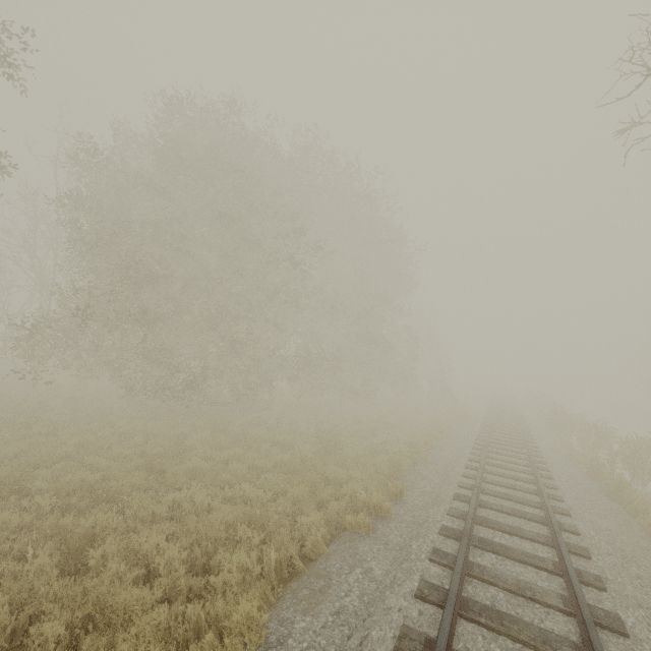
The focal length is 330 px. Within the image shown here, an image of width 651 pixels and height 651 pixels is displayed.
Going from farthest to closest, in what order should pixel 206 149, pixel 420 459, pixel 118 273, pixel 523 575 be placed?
pixel 206 149, pixel 118 273, pixel 420 459, pixel 523 575

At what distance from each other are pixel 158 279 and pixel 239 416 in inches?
301

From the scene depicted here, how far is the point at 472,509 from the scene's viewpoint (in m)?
6.99

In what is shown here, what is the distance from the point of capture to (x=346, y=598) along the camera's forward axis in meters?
4.55

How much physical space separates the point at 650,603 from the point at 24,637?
8.92 metres

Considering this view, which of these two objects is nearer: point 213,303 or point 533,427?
point 213,303

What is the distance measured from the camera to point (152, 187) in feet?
46.1

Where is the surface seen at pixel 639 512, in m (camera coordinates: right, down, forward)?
(9.11, 5.42, 9.45)

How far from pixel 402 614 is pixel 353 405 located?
1818 centimetres

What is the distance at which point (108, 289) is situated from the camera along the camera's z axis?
15711 millimetres

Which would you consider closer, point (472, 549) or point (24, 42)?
point (472, 549)

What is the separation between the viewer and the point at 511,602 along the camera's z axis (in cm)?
460

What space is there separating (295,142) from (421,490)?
1916 centimetres

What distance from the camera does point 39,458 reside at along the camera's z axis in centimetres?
829

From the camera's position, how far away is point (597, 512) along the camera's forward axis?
27.9 feet

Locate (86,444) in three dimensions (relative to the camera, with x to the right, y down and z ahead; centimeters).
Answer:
(-704, 350, 960)

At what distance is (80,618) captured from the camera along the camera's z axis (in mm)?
4086

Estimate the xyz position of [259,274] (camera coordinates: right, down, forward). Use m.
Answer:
(-3.33, -2.61, 16.52)

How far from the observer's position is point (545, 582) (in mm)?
5141

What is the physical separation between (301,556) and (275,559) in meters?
0.80

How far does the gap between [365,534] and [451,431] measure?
40.5 ft

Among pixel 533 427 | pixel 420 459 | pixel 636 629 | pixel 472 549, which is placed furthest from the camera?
pixel 533 427

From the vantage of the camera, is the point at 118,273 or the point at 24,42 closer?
the point at 24,42
